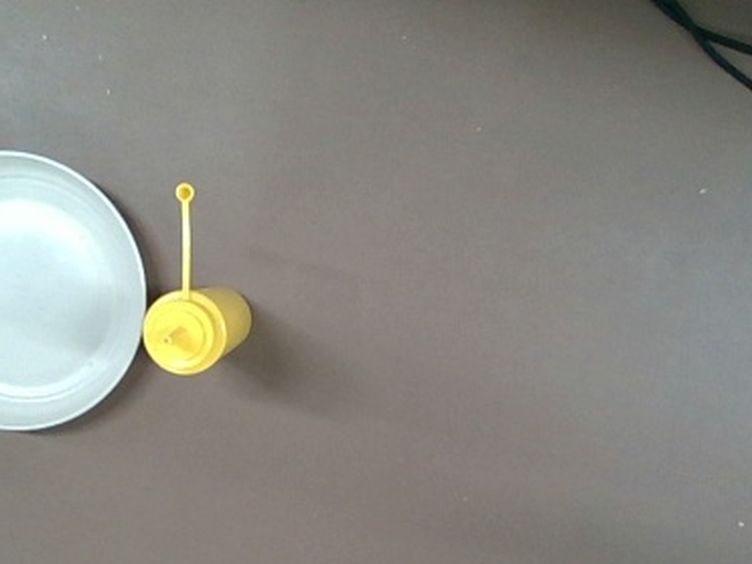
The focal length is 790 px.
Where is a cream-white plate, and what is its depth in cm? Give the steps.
Pixel: (7, 270)
Opposite edges: (10, 153), (10, 429)
Span in the image = 429 − 153 = 276 px
Real span ≈ 19.8 cm
Distance = focal length × real span / span in the image = 790 × 19.8 / 276 = 56.7 cm
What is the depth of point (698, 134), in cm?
55.1
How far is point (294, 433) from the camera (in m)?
0.590
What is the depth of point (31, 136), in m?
0.567
